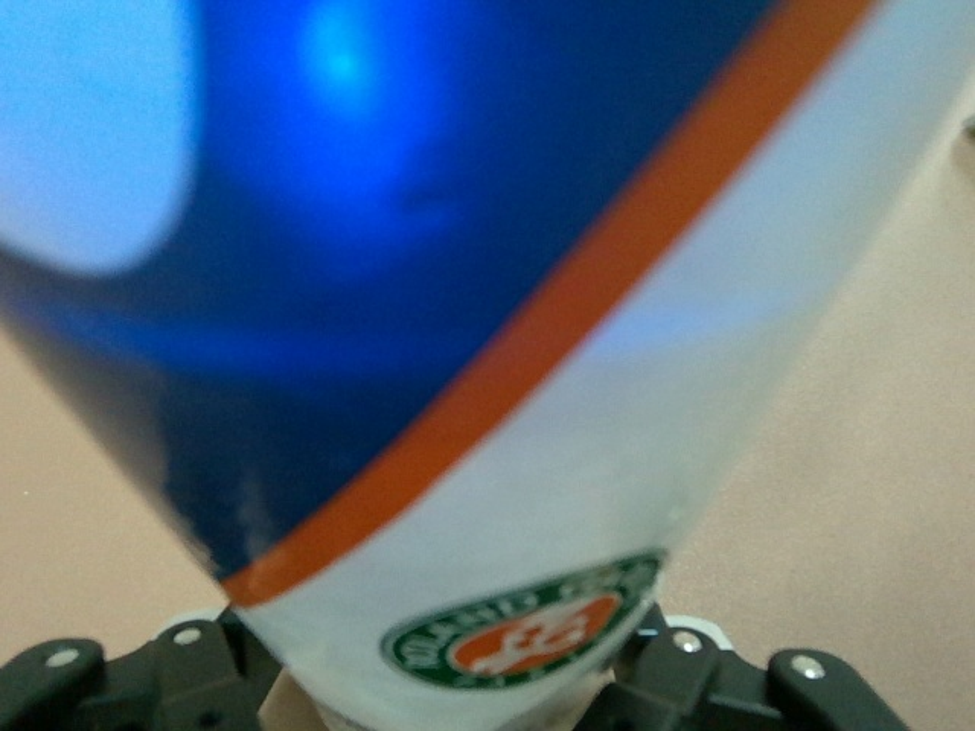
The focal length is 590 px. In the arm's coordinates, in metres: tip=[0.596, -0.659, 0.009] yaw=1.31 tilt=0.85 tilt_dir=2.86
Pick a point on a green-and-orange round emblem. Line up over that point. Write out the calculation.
Green-and-orange round emblem: pixel (526, 634)
Where the gripper would land: (455, 595)
Offset right in the image ~ 0.016 m
Offset up in the image ~ -0.027 m
Image right, in the arm's axes = (cos(yaw), sin(yaw)) = (cos(1.31), sin(1.31)) = (0.258, 0.966)
Image up, in the arm's axes = (-sin(yaw), cos(yaw)) = (-0.966, 0.258)
Move = offset right * image right + offset up * image up = 0.016 * (0.258, 0.966) + (-0.027) * (-0.966, 0.258) = (0.030, 0.008) m
Goal = tip + move = (0.596, -0.659) + (0.030, 0.008) = (0.626, -0.651) m
Distance to move = sqrt(0.030**2 + 0.008**2) = 0.031 m
Lined up already (within 0.02 m)? 0.031 >= 0.02, so no
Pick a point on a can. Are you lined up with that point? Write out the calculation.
Can: pixel (505, 351)
Where the gripper would land: (455, 595)
Offset right in the image ~ 0.012 m
Offset up in the image ~ 0.024 m
Image right, in the arm's axes = (cos(yaw), sin(yaw)) = (cos(1.31), sin(1.31)) = (0.258, 0.966)
Image up, in the arm's axes = (-sin(yaw), cos(yaw)) = (-0.966, 0.258)
Move = offset right * image right + offset up * image up = 0.012 * (0.258, 0.966) + 0.024 * (-0.966, 0.258) = (-0.020, 0.018) m
Goal = tip + move = (0.596, -0.659) + (-0.020, 0.018) = (0.576, -0.641) m
Distance to move = sqrt((-0.020)**2 + 0.018**2) = 0.027 m
Lined up (within 0.02 m)? 0.027 >= 0.02, so no
